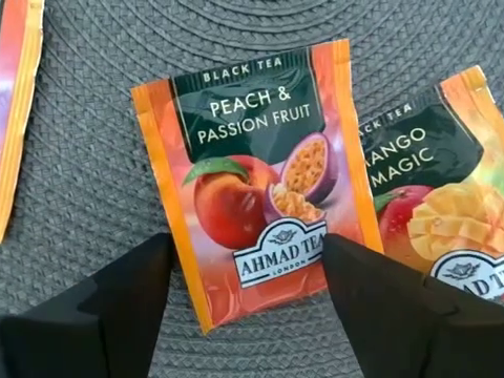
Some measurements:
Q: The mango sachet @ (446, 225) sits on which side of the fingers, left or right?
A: right
